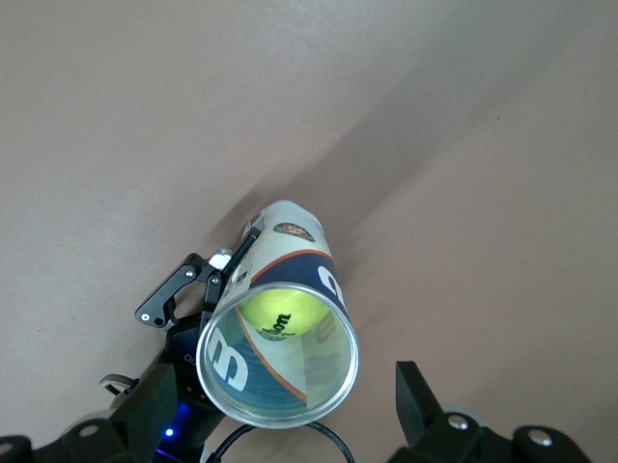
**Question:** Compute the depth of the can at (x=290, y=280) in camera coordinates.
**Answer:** approx. 184 mm

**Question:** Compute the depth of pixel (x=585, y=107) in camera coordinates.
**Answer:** approx. 360 mm

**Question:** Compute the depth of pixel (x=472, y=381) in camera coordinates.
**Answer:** approx. 460 mm

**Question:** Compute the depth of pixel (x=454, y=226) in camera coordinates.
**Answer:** approx. 388 mm

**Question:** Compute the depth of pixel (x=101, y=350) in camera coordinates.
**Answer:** approx. 396 mm

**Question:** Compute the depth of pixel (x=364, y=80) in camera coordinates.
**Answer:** approx. 334 mm

